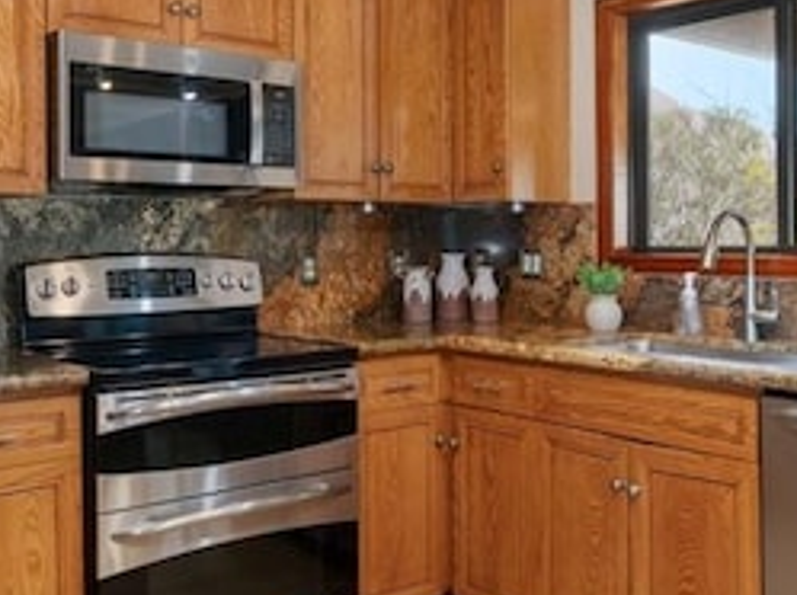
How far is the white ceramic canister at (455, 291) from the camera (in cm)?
363.7
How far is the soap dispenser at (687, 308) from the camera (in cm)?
299.4
